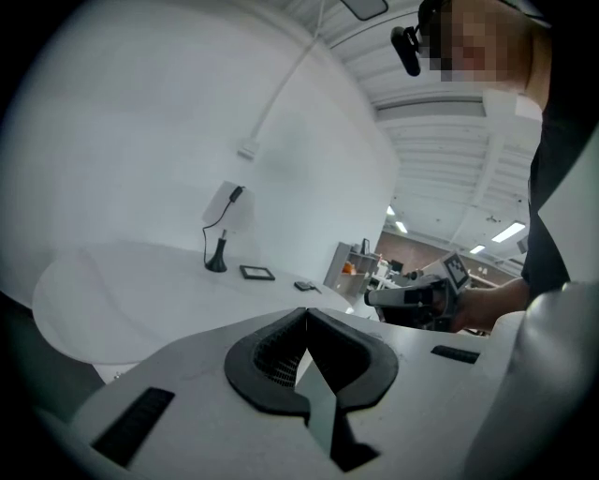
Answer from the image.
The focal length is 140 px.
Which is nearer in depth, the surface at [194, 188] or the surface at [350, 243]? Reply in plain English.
The surface at [194, 188] is the nearer one.
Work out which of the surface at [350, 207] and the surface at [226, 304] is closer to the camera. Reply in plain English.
The surface at [226, 304], by the look of it.
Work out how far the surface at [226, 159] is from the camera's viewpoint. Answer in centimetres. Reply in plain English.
Around 59 centimeters.
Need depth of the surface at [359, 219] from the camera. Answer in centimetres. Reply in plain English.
I'd say 142 centimeters.
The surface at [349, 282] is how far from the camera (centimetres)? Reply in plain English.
About 163 centimeters from the camera.
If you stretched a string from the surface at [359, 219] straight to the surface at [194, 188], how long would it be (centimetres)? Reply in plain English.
Straight line: 142 centimeters.
